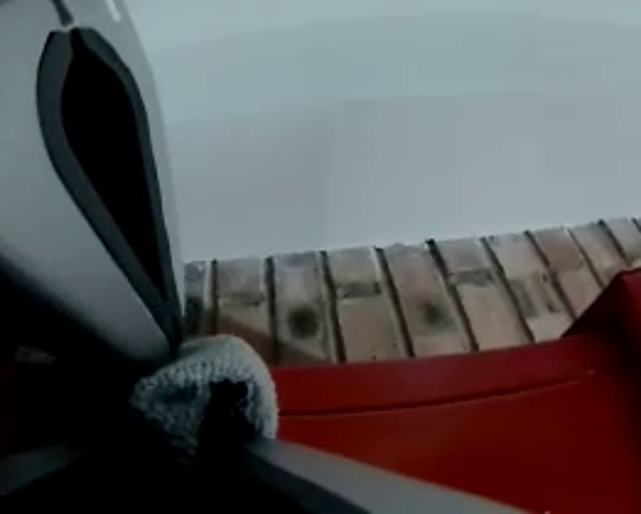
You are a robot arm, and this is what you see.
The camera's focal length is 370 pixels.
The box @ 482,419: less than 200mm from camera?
Yes

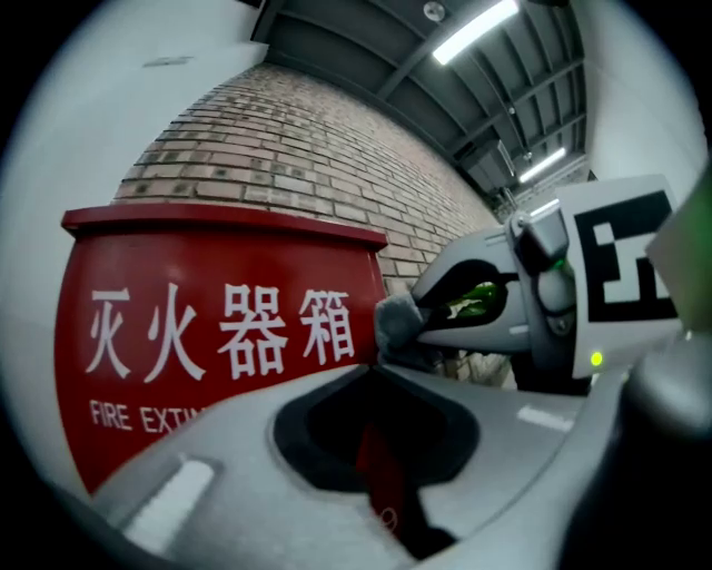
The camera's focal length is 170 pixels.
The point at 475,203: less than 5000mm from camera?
Yes

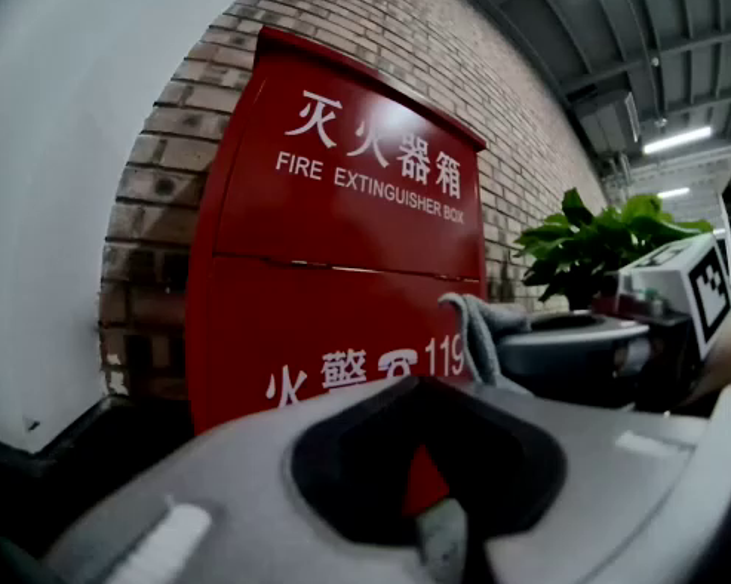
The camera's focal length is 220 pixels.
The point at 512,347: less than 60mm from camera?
No

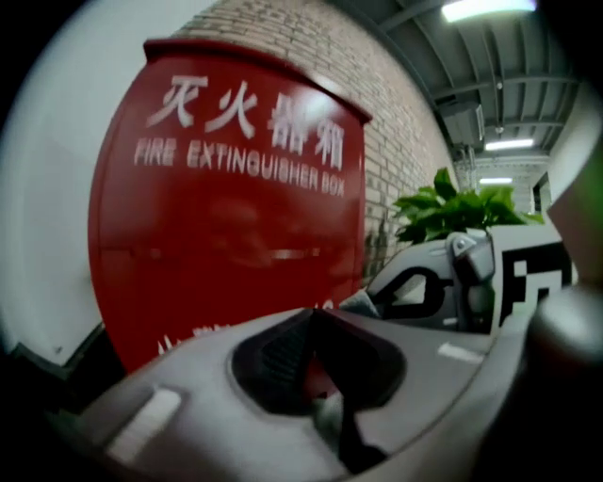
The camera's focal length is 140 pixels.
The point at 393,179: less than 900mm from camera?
Yes

